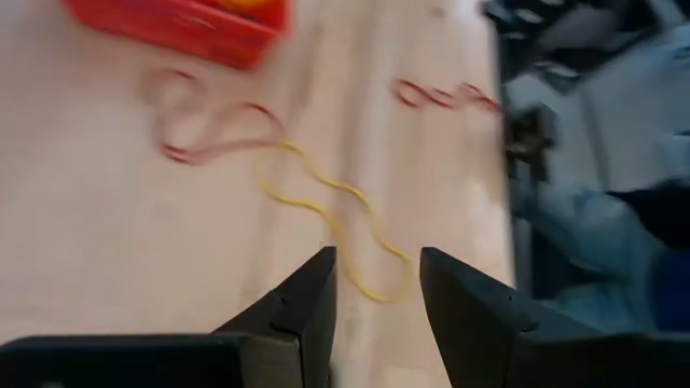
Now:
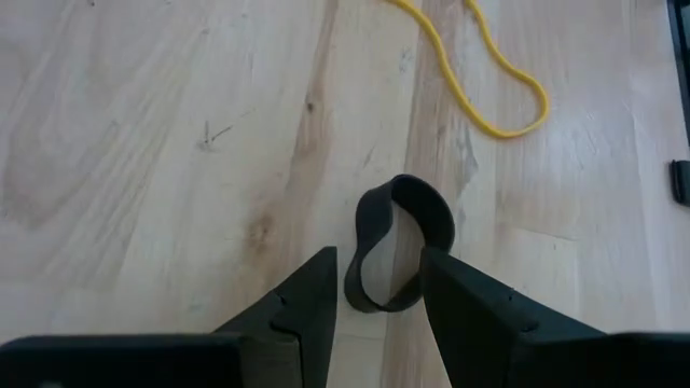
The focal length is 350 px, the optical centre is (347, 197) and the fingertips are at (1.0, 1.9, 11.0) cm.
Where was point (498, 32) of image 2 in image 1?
[383, 222]
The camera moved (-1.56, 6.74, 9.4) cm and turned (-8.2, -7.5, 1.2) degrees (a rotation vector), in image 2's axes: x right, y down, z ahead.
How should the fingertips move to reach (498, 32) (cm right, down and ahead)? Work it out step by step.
Match in image 1: (383, 222)
Lens distortion: small
Corrected for the turn = (383, 222) rotated by (8.2, 7.5, -1.2) degrees = (430, 170)
Parallax in y = 170 - 32 = 138 px
Pixels from centre = 170 - 197 = -27 px
Depth = (focal length * move down - pixels from centre * move ahead) / parallax = (350 * 6.74 - (-27) * 9.4) / 138 = (2359 - (-253.8)) / 138 = 2612.8 / 138 = 18.9 cm
Right of the camera = (x - centre x) * depth / focal length = (498 - 347) * 18.9 / 350 = 8.2 cm
Down from the camera = (y - centre y) * depth / focal length = (32 - 197) * 18.9 / 350 = -8.9 cm
From the fingertips = (right, down, depth) - fingertips = (8.2, -8.9, 18.9) - (1.0, 1.9, 11.0) = (7.2, -10.8, 7.9) cm
Between the fingers? no
